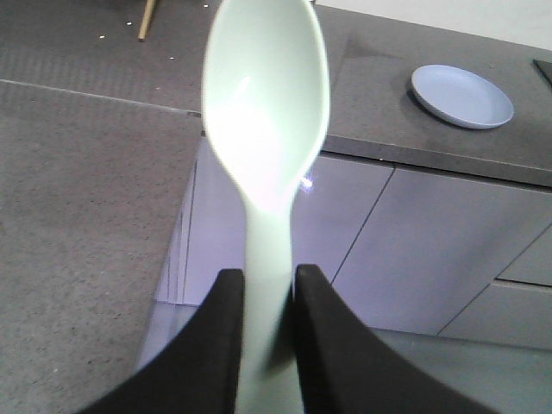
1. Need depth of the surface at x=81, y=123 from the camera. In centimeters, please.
Somewhere near 70.5 cm.
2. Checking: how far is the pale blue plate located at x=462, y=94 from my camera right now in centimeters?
Somewhere near 98.3 cm.
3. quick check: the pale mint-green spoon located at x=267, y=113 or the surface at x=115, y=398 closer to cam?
The surface at x=115, y=398 is closer.
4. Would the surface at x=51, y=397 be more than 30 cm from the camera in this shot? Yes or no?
yes
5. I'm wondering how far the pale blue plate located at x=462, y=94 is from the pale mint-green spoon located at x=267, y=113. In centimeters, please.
Approximately 96.3 cm.
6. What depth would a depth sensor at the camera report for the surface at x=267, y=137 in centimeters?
I'd estimate 14.9 cm.
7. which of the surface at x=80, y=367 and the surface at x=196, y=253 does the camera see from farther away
My answer is the surface at x=196, y=253.
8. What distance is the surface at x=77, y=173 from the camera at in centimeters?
The surface at x=77, y=173 sits about 63.0 cm away.
